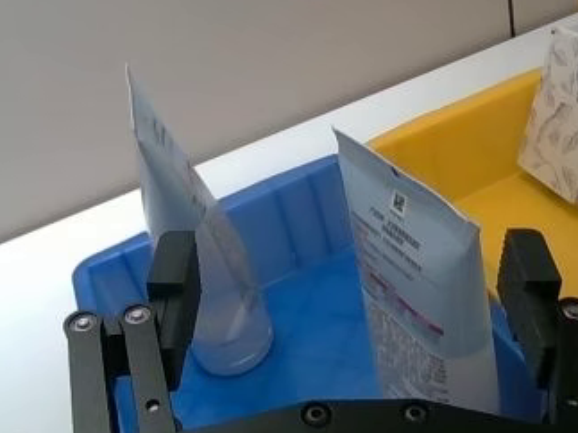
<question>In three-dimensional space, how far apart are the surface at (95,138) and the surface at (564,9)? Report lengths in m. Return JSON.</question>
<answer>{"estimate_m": 0.443}</answer>
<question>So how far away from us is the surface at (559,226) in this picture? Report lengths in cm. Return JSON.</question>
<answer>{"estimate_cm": 41.6}</answer>
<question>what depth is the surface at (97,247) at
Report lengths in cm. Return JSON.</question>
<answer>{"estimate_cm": 50.1}</answer>
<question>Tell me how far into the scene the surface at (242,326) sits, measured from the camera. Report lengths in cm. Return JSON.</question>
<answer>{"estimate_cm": 36.0}</answer>
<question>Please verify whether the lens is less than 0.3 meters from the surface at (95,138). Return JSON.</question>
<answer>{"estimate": false}</answer>
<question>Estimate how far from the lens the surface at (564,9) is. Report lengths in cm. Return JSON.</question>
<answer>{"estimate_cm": 64.3}</answer>
